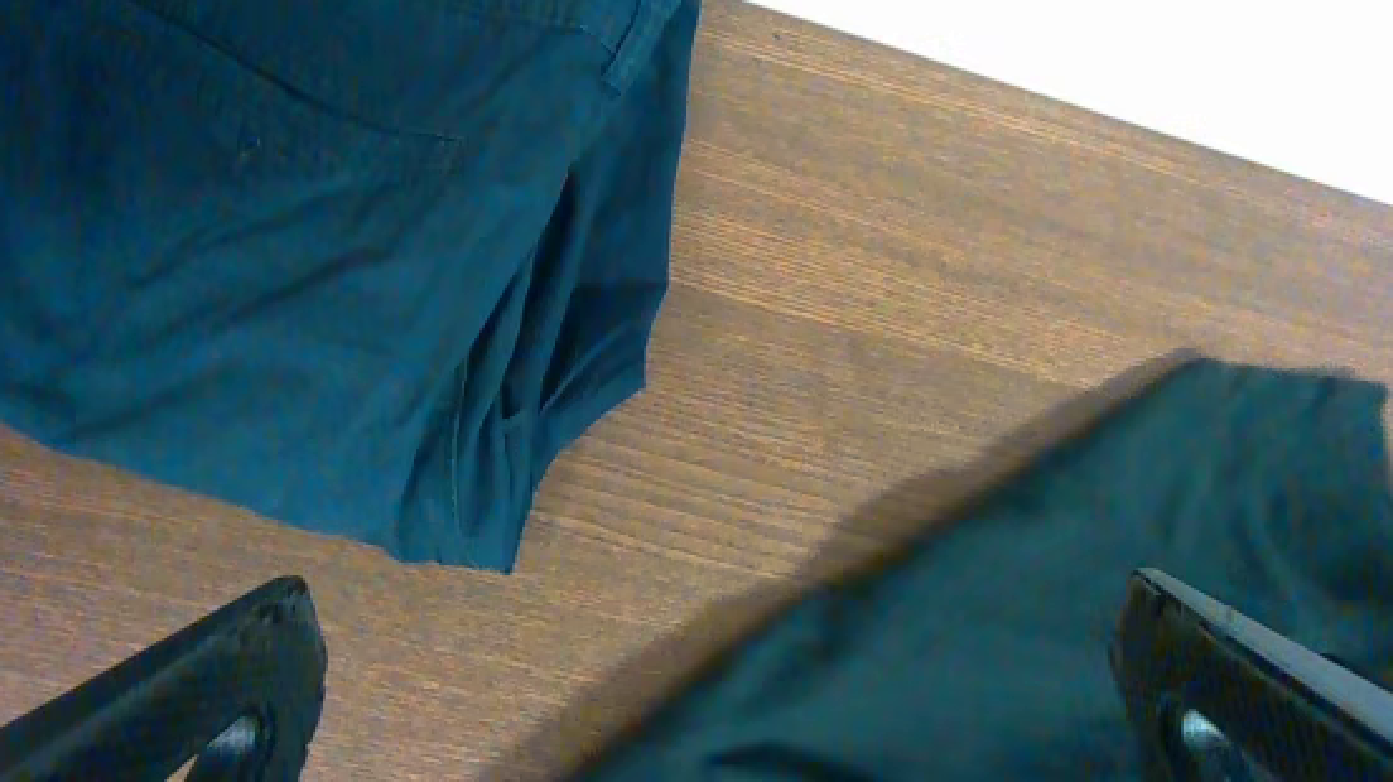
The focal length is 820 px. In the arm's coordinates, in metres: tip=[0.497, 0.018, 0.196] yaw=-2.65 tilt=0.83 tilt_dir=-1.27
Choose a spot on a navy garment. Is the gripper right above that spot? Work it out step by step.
Navy garment: pixel (304, 89)
Where the gripper would land: (599, 629)
Error right in the image ≈ -0.116 m
Error up in the image ≈ 0.175 m
Image right, in the arm's axes = (cos(yaw), sin(yaw)) = (cos(-2.65), sin(-2.65)) = (-0.882, -0.472)
Image up, in the arm's axes = (-sin(yaw), cos(yaw)) = (0.472, -0.882)
Move = error right · image right + error up · image up = -0.116 · (-0.882, -0.472) + 0.175 · (0.472, -0.882) = (0.185, -0.100) m
Target = tip + move = (0.497, 0.018) + (0.185, -0.100) = (0.682, -0.082) m
Distance to move = √(0.185² + (-0.100)²) = 0.210 m
Lined up (within 0.02 m)? 0.210 ≥ 0.02, so no
